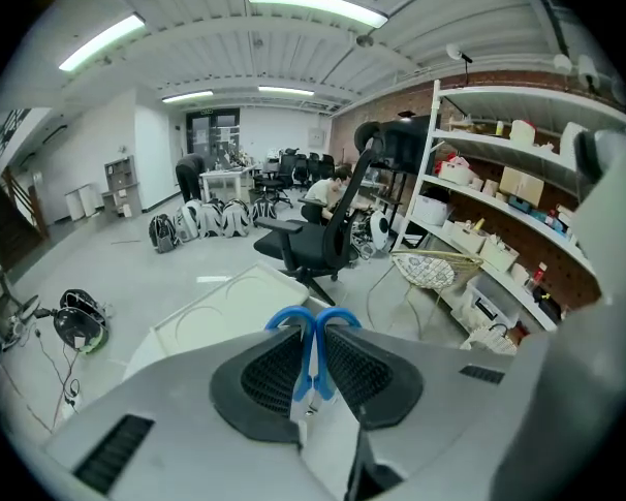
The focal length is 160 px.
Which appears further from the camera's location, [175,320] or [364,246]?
[364,246]

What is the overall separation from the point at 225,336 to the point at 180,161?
264.2 cm

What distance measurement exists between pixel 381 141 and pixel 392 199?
1466 millimetres

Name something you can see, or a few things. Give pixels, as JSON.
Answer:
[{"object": "scissors", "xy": [314, 323]}]

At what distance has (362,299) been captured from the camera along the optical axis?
1.22m

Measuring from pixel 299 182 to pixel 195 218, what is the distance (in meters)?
3.73

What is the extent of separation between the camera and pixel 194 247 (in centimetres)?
155.6

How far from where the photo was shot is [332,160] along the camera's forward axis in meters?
2.61

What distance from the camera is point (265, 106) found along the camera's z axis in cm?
334.6

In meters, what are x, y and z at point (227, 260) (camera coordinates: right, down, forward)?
(-0.861, 0.106, 1.458)

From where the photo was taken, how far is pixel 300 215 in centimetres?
271.1

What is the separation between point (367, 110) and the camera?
262.0cm

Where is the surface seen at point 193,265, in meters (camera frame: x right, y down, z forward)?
(-1.177, 0.155, 1.312)

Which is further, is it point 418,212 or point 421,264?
point 418,212

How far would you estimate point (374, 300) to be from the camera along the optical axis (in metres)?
1.22

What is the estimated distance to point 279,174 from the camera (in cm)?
292.7

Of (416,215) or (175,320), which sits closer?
(175,320)

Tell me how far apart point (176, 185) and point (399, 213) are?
545.5cm
